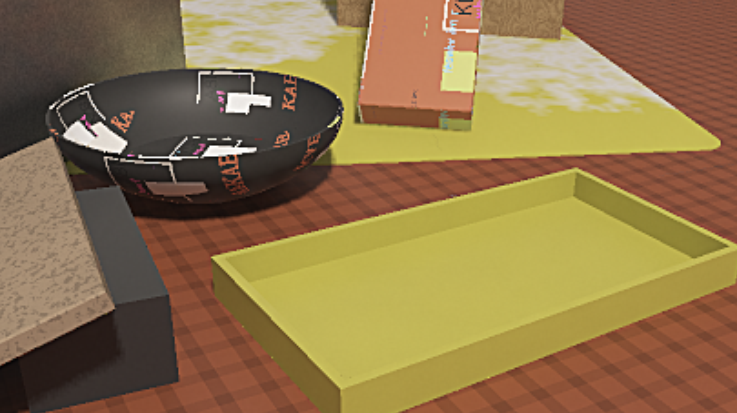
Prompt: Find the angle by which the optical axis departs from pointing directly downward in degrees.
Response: 66

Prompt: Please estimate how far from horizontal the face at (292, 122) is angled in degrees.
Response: 42

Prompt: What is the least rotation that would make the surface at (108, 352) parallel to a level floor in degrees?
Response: 90

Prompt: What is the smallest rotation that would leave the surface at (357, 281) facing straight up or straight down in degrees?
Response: 0

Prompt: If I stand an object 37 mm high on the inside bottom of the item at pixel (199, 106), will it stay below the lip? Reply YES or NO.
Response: NO

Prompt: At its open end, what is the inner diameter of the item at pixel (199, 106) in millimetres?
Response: 99

